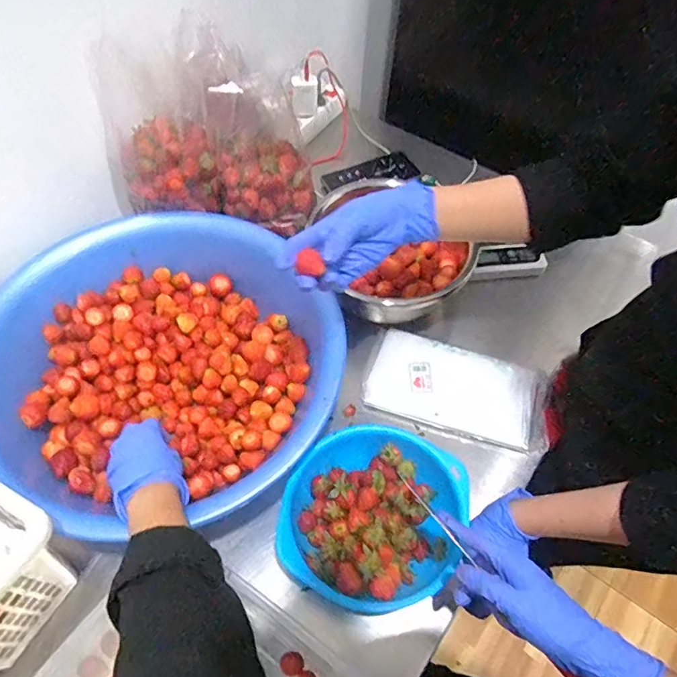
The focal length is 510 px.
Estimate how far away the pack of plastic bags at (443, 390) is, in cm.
67.7
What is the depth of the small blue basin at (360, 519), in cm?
55.9
